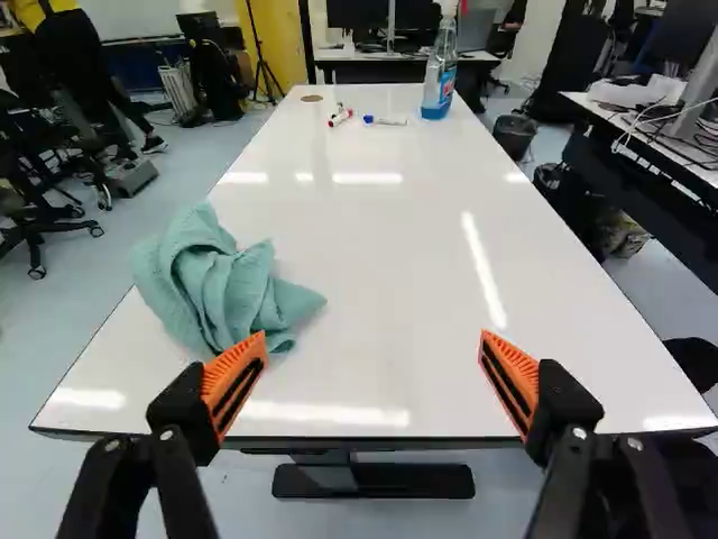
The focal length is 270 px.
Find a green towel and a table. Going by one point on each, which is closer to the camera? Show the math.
Green towel: at (213, 281), depth ≈ 23.8 cm
Table: at (371, 236), depth ≈ 38.6 cm
Depths: 23.8 < 38.6
Closer: green towel
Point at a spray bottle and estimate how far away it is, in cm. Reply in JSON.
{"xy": [439, 80], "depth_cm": 68.9}
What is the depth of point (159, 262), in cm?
23.3
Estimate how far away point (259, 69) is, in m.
3.41
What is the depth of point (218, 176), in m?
2.18
